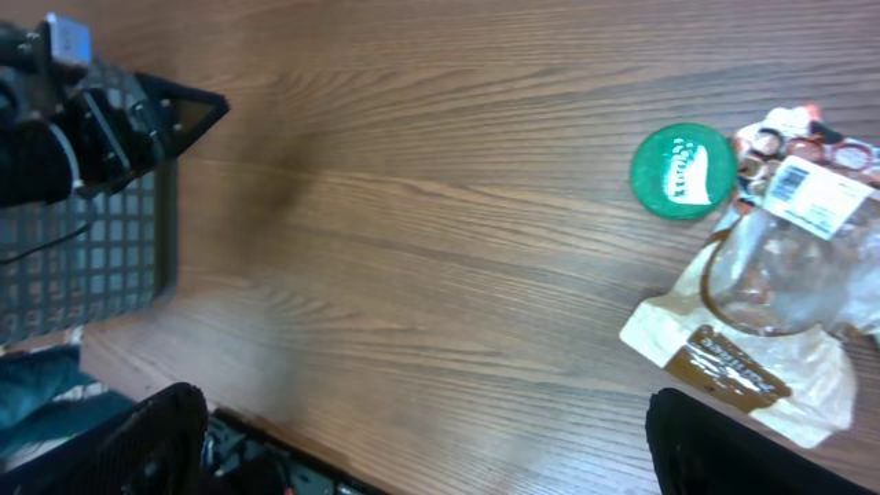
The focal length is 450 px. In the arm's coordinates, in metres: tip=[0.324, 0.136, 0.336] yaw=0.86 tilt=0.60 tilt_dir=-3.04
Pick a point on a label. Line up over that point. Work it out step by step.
Label: at (814, 197)
Where the gripper would land: (606, 274)
Gap right in the picture ≈ 0.135 m
Gap up in the picture ≈ 0.061 m
Picture right, in the arm's axes = (cos(yaw), sin(yaw)) = (cos(0.86), sin(0.86)) = (0.652, 0.758)
Picture up, in the arm's axes = (-sin(yaw), cos(yaw)) = (-0.758, 0.652)
Move = gap right × picture right + gap up × picture up = 0.135 × (0.652, 0.758) + 0.061 × (-0.758, 0.652) = (0.042, 0.142) m
New position = tip + move = (0.324, 0.136) + (0.042, 0.142) = (0.366, 0.278) m
Length of the move = √(0.042² + 0.142²) = 0.148 m
Lined up before the move (within 0.02 m)? 0.148 ≥ 0.02, so no
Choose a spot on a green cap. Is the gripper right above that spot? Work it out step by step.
Green cap: at (682, 172)
Where the gripper would land: (606, 274)
Gap right in the picture ≈ 0.057 m
Gap up in the picture ≈ 0.078 m
Picture right, in the arm's axes = (cos(yaw), sin(yaw)) = (cos(0.86), sin(0.86)) = (0.652, 0.758)
Picture up, in the arm's axes = (-sin(yaw), cos(yaw)) = (-0.758, 0.652)
Move = gap right × picture right + gap up × picture up = 0.057 × (0.652, 0.758) + 0.078 × (-0.758, 0.652) = (-0.022, 0.094) m
New position = tip + move = (0.324, 0.136) + (-0.022, 0.094) = (0.302, 0.230) m
Length of the move = √((-0.022)² + 0.094²) = 0.097 m
Lined up (within 0.02 m)? 0.097 ≥ 0.02, so no
